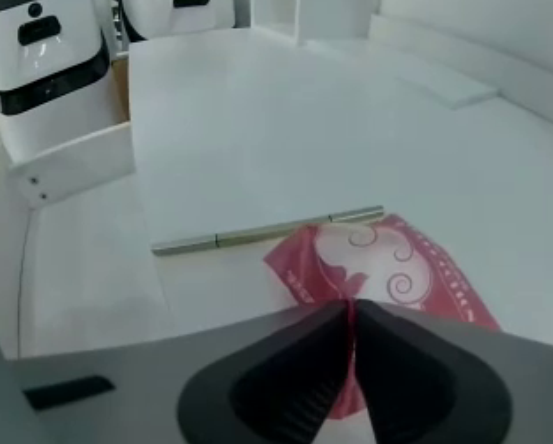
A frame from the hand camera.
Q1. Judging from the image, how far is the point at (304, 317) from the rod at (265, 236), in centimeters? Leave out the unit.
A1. 8.4

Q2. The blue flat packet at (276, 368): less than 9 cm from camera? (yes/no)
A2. Not in frame.

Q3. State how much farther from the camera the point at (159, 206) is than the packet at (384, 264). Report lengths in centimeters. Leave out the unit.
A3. 8.0

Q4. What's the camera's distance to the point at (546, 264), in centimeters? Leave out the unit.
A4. 13.7

